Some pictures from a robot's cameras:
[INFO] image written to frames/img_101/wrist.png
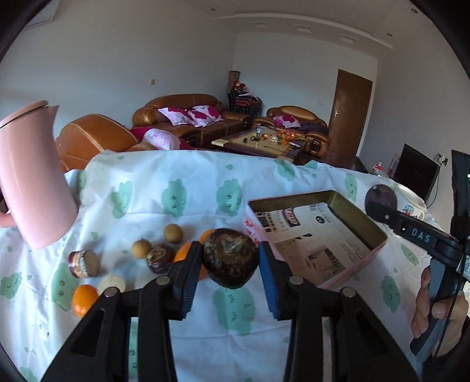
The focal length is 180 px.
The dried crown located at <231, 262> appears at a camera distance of 4.0 inches.
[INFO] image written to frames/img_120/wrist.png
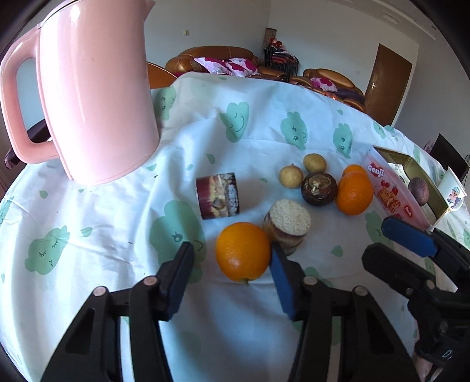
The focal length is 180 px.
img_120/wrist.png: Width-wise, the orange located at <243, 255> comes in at 1.4 inches.
